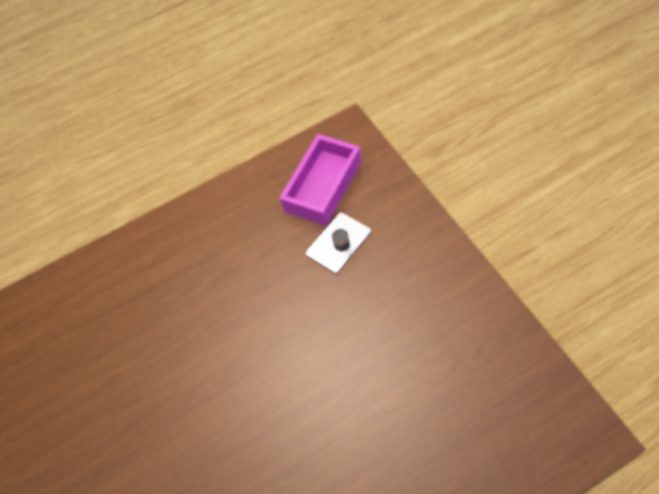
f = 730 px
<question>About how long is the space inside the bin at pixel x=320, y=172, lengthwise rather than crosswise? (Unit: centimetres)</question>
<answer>13 cm.</answer>
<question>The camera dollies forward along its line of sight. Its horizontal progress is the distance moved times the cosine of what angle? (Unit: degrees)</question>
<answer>58 deg.</answer>
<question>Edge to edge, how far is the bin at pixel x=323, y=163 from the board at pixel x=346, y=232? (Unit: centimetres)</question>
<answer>1 cm.</answer>
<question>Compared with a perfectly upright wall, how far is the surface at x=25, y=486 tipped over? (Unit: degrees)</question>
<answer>90 deg.</answer>
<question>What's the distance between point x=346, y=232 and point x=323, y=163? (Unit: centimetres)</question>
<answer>17 cm.</answer>
